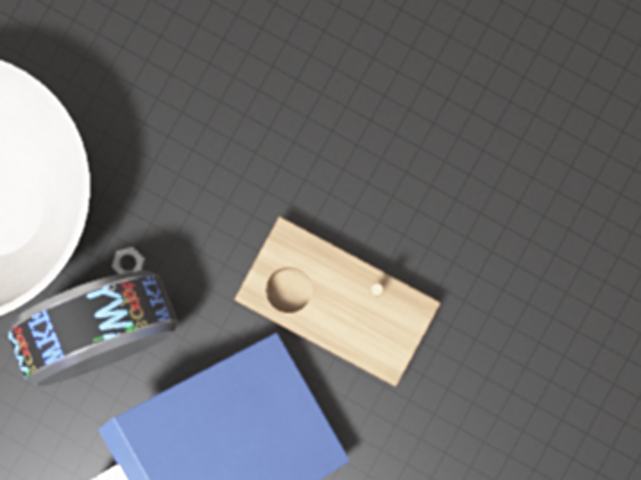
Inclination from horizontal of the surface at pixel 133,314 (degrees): 41
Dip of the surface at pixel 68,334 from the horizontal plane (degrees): 5
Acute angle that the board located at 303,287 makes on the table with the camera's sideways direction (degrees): 28
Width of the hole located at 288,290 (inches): 1.0
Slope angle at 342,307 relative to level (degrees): 0
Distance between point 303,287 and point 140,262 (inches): 3.7
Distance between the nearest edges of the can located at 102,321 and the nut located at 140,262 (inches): 0.3
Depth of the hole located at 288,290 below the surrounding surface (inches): 0.7
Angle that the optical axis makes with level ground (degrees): 83
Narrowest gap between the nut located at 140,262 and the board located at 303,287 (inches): 2.3
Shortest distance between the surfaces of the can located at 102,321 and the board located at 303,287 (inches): 1.4
